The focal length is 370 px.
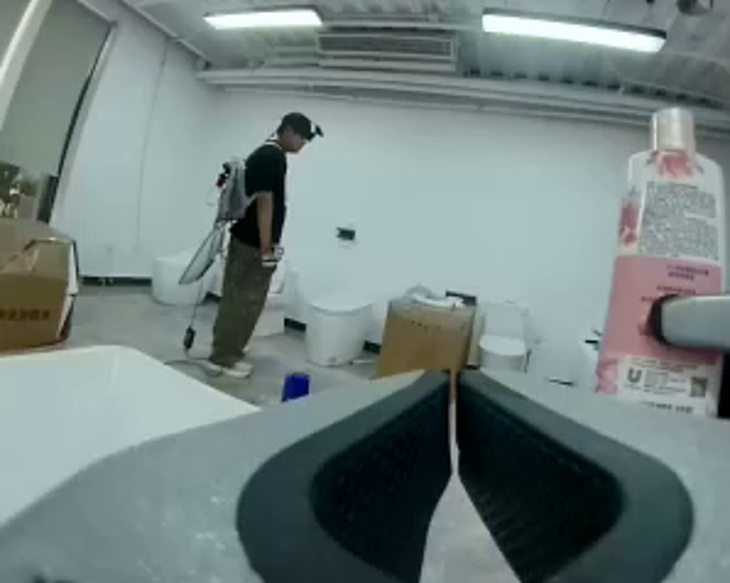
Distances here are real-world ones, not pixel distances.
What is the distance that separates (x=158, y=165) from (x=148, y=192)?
32.9cm

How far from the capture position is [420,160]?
137.78 inches

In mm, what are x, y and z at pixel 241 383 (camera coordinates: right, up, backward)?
(-848, -642, -2632)

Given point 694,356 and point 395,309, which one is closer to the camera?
point 694,356

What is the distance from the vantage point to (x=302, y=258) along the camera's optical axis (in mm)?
4000

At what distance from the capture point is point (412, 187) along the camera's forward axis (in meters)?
3.54

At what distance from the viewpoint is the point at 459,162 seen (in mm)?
3364

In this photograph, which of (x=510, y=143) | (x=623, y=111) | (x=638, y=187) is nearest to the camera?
(x=638, y=187)

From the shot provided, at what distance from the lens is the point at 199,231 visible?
14.826ft

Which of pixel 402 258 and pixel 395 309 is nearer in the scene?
pixel 395 309

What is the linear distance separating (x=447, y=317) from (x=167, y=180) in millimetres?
3654

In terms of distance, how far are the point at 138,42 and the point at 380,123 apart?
2834mm

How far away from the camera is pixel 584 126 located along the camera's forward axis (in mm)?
2894

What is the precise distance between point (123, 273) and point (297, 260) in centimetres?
205.5

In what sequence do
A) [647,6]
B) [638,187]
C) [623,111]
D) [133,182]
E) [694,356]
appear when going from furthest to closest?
[133,182]
[623,111]
[647,6]
[638,187]
[694,356]

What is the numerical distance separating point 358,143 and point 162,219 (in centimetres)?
256.9

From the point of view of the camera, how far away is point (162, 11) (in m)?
3.02

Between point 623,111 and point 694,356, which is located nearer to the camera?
point 694,356

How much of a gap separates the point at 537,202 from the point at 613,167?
0.84m

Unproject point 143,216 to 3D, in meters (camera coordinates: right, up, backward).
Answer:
(-2.595, 0.739, -4.104)

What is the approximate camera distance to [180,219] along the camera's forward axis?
4.55m

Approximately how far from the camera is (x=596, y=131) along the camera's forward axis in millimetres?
2855

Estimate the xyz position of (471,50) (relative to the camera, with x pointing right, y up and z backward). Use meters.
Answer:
(0.916, 2.195, -2.790)
